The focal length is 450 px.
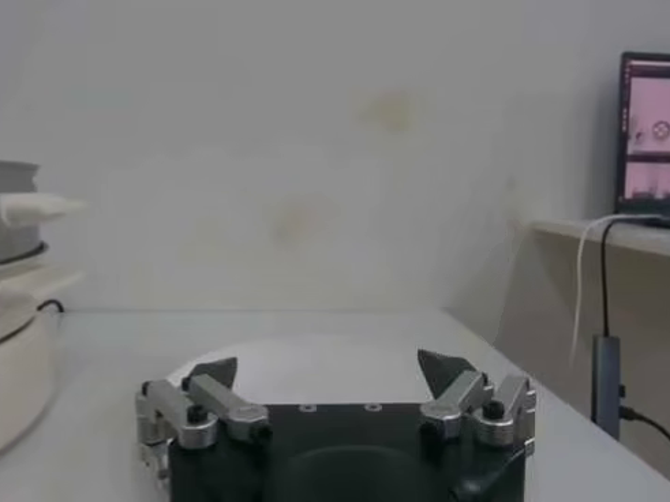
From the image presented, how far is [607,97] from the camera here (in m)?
0.76

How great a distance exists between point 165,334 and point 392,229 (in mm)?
380

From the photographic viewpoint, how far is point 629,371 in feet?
2.42

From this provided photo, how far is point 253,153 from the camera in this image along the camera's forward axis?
0.69m

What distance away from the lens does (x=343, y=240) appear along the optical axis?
2.391 feet

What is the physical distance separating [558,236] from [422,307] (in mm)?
260

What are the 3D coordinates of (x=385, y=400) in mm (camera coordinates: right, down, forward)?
(48, 143, 435)

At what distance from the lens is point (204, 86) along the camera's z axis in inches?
26.42

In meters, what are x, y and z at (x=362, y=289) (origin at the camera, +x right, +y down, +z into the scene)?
(0.043, 0.064, 0.744)

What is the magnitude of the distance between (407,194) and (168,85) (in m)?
0.40

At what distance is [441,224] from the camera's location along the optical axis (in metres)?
0.75

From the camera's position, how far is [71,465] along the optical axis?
322 mm

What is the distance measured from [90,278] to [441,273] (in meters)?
0.56

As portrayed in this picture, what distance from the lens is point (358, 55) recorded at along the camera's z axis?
2.279 feet

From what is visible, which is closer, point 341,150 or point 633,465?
point 633,465

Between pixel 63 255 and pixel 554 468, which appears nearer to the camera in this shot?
pixel 554 468

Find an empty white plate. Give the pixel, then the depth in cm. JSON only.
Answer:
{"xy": [279, 358], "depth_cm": 48.9}

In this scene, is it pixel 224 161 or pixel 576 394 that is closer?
pixel 224 161
